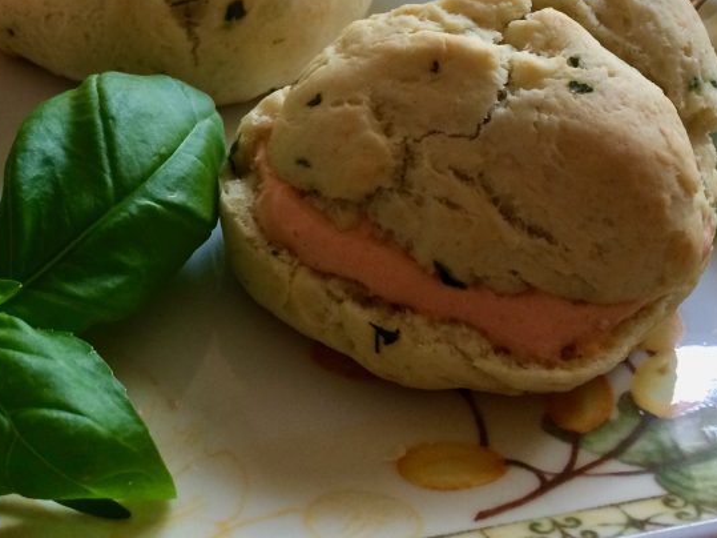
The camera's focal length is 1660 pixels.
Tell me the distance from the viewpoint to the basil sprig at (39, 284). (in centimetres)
roughly 24.2 cm
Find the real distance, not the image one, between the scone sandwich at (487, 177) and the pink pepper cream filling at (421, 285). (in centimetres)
roughly 1.8 cm
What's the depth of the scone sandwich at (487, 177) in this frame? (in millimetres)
roughly 235 mm
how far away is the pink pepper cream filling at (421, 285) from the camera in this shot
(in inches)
roughly 9.4 in
